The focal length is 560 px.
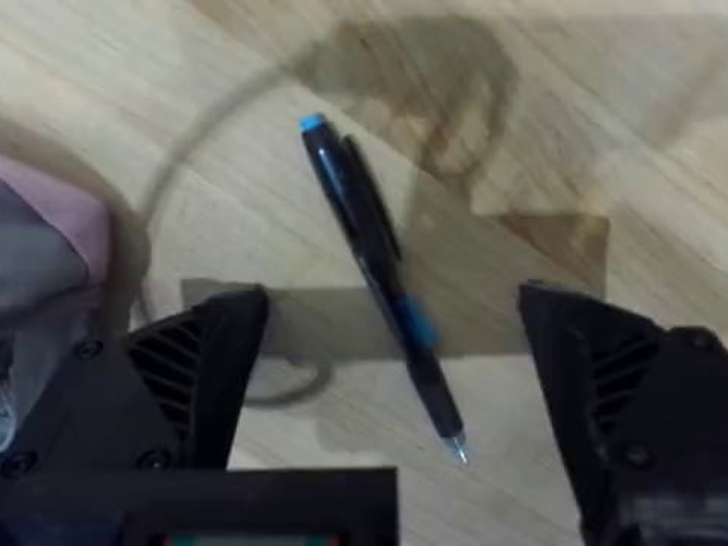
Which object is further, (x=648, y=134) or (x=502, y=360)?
(x=502, y=360)

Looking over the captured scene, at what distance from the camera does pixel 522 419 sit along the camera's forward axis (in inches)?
8.69

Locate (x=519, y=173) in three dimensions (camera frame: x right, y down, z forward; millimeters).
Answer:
(54, -34, 189)

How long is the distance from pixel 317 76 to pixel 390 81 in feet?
0.078

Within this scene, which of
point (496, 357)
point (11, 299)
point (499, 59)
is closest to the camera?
point (11, 299)

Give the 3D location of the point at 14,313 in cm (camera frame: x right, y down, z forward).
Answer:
(-9.1, 1.0, 14.9)

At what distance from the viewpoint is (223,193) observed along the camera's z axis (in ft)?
0.645

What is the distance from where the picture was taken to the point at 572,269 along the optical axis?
19.9cm

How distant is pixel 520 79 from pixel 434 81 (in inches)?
1.11

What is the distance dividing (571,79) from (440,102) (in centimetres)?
4.3

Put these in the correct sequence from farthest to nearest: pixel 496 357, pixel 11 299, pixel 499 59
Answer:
1. pixel 496 357
2. pixel 499 59
3. pixel 11 299

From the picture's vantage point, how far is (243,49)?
18.0cm

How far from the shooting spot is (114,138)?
192 mm

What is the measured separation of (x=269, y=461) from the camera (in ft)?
0.765

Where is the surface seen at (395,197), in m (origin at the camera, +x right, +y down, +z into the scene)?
(0.011, -0.026, 0.194)

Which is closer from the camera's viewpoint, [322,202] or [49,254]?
[49,254]

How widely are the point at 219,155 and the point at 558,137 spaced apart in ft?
0.380

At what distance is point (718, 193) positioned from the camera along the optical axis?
0.615ft

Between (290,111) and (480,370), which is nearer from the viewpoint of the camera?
(290,111)

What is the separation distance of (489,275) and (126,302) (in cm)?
13.5

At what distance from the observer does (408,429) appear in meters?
0.225

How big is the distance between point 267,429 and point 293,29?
0.151 meters

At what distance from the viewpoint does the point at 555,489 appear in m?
0.231
